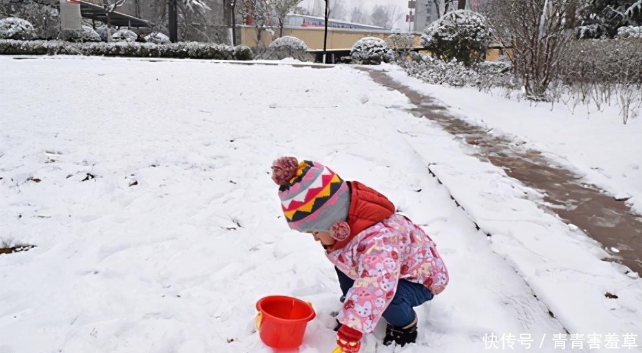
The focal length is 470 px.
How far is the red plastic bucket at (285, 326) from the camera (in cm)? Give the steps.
Edge pixels: (255, 317), (314, 317)
Actual size ≈ 24.6 cm
Size in pixels = 314 - 255 = 59 px
Distance from the camera = focal length * actual size / size in pixels = 470 * 24.6 / 59 = 196.0 cm
